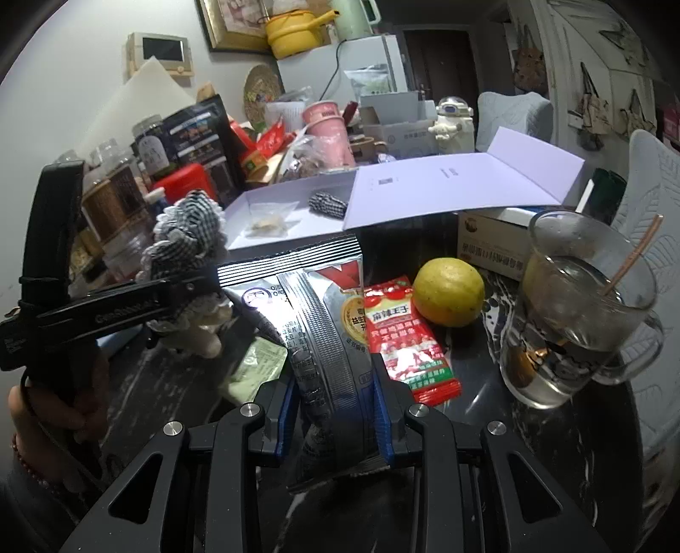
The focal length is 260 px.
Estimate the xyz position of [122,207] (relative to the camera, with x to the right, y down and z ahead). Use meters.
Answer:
(-0.311, -0.121, 0.277)

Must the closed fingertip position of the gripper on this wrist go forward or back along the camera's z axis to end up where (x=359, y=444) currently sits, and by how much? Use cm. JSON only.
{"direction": "back", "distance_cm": 2.9}

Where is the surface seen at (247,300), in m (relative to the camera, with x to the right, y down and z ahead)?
(-0.034, 0.004, 0.098)

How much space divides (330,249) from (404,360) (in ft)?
0.346

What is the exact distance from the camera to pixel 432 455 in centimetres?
5.7

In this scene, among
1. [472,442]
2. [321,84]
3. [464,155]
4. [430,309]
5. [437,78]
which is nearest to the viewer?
[472,442]

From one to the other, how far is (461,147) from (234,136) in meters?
0.524

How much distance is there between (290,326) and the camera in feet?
0.306

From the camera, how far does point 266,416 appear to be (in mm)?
76

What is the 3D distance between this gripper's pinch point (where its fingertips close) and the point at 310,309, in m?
0.043

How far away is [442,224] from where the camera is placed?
1.074ft

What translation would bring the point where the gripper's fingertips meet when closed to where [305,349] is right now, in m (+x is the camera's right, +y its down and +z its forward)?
(-0.011, -0.016, -0.039)

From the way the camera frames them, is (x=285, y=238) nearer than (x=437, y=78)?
Yes

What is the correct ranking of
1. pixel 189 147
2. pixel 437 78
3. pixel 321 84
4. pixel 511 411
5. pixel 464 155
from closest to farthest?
1. pixel 511 411
2. pixel 464 155
3. pixel 189 147
4. pixel 321 84
5. pixel 437 78

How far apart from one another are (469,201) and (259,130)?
2.187ft

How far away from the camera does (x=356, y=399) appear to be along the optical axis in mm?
95

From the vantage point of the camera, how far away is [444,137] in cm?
52.0

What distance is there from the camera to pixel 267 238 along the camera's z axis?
0.400 meters

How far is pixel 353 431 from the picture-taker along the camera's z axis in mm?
97

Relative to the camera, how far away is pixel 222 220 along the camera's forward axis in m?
0.182

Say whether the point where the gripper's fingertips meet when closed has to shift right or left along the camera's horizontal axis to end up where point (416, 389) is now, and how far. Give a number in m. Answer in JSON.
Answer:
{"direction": "right", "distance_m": 0.055}

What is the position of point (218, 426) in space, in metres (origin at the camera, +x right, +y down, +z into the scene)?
(-0.036, 0.042, 0.068)

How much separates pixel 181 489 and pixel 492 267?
0.290 meters

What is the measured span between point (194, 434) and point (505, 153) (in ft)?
1.425

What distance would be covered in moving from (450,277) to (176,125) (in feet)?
1.742

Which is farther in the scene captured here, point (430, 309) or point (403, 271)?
point (403, 271)

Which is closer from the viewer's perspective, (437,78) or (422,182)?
(422,182)
